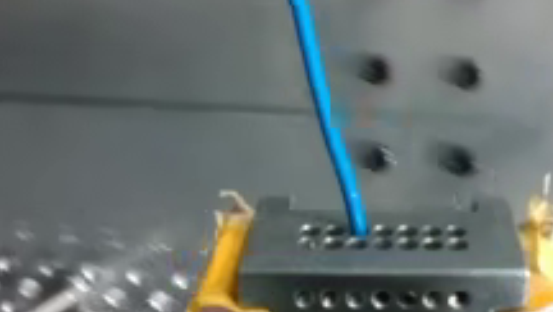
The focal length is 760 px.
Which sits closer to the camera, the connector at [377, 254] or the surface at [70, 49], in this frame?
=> the connector at [377, 254]
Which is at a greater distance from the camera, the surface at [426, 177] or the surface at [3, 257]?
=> the surface at [3, 257]
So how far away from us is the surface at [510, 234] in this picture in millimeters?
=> 113 mm
